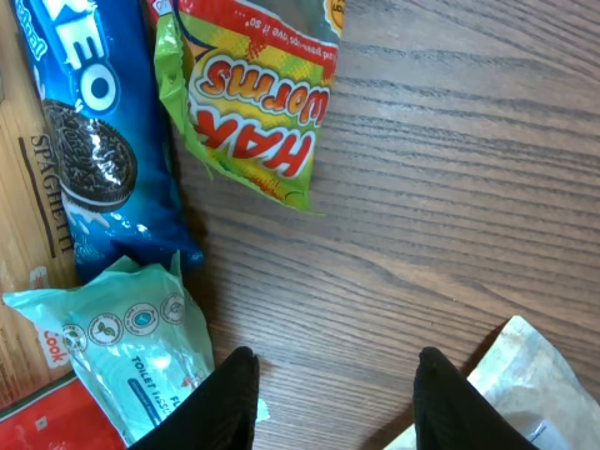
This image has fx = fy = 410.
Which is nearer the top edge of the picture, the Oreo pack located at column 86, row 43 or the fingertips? the Oreo pack located at column 86, row 43
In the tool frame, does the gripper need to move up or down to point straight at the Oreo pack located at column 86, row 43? up
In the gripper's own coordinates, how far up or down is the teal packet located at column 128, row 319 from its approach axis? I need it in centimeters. down: 4.1 cm
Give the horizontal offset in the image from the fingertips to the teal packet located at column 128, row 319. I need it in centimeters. left: 8.8 cm
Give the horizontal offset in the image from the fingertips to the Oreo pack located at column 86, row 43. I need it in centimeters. left: 9.3 cm
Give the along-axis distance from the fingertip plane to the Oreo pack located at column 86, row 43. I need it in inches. approximately 3.8 in
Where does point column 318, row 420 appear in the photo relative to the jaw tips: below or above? below
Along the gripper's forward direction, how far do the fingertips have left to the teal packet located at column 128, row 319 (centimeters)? approximately 6.9 cm
